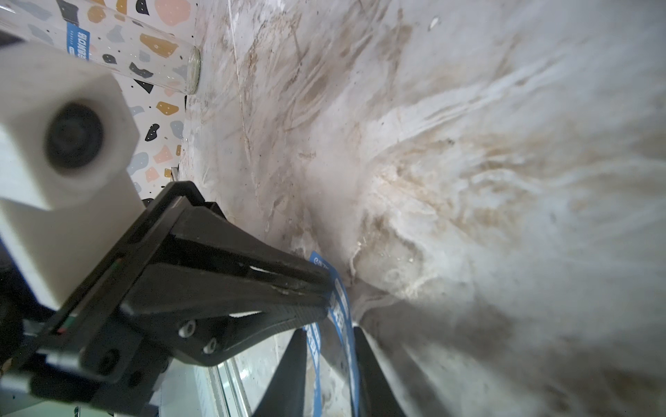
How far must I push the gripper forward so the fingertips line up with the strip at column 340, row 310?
0.019 metres
